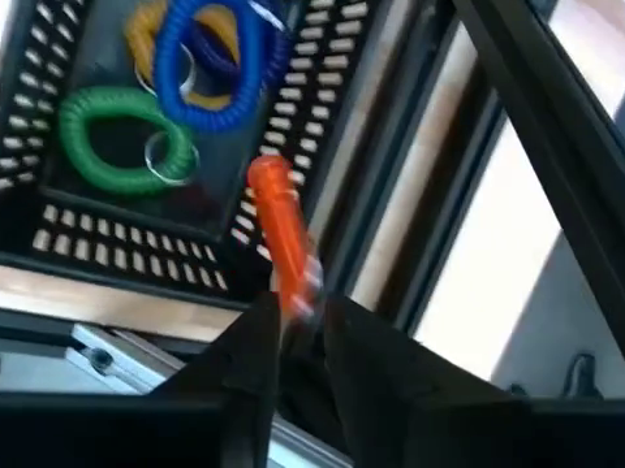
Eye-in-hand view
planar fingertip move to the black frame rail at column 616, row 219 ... 8.9 cm to the right / 1.9 cm up.
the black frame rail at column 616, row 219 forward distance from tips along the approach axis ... 1.7 cm.
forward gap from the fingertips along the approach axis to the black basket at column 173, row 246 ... 7.6 cm.
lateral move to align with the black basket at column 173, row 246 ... 4.9 cm to the left.
